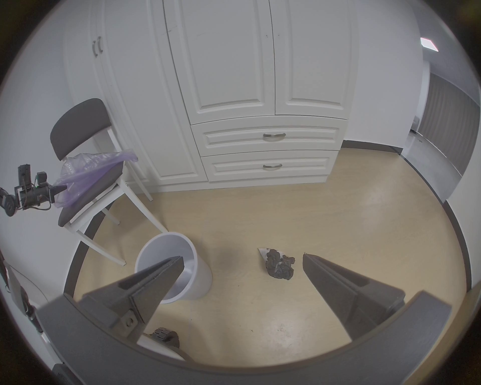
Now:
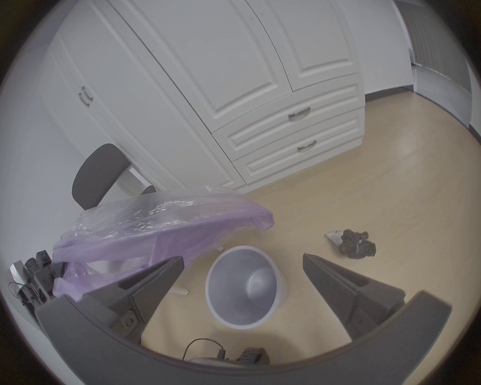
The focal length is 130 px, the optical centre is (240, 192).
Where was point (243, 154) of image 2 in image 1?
[212, 154]
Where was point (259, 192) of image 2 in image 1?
[218, 192]
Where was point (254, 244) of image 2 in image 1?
[196, 236]
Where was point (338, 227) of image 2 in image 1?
[270, 246]
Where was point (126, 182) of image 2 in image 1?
[101, 140]
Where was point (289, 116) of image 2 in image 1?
[264, 135]
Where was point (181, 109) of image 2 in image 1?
[172, 93]
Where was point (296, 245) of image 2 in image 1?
[231, 249]
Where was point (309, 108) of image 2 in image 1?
[284, 134]
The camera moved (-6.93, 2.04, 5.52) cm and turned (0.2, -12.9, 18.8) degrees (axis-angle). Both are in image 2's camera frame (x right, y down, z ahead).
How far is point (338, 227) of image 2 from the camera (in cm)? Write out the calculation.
Same point in image 1: (270, 246)
Lens distortion: too large to triangulate
Estimated depth ~ 45.6 cm
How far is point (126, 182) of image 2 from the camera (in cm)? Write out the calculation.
Same point in image 1: (101, 140)
Lens distortion: too large to triangulate
Estimated depth ~ 69.4 cm
